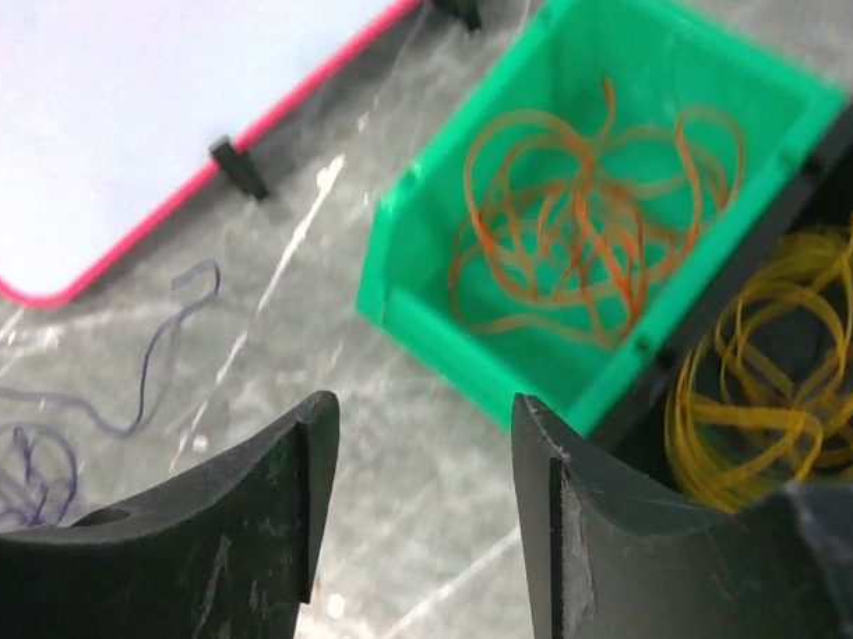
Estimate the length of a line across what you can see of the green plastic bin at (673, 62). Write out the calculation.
True size ≈ 11.9 cm
Opposite edges: (467, 100), (706, 284)
Size in the image = sqrt((706 - 467)^2 + (284 - 100)^2) = 302 px
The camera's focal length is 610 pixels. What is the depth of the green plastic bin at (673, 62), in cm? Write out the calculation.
Distance = focal length * true size / size in the image = 610 * 11.9 / 302 = 24.0 cm
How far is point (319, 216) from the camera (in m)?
0.34
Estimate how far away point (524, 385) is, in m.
0.26
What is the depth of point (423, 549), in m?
0.29
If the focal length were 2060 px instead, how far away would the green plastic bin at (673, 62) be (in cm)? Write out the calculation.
Distance = focal length * true size / size in the image = 2060 * 11.9 / 302 = 81.2 cm
